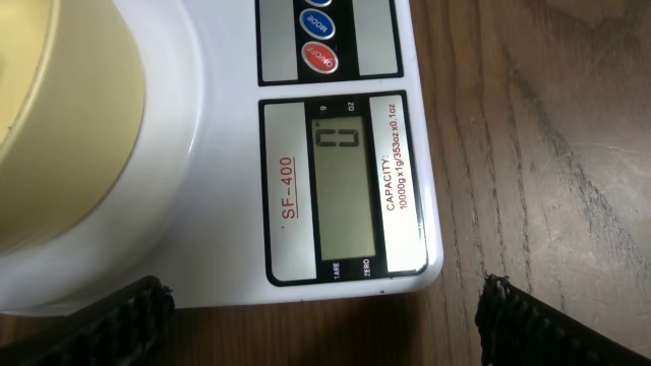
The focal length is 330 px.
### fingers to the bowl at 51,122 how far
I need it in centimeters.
8.0 cm

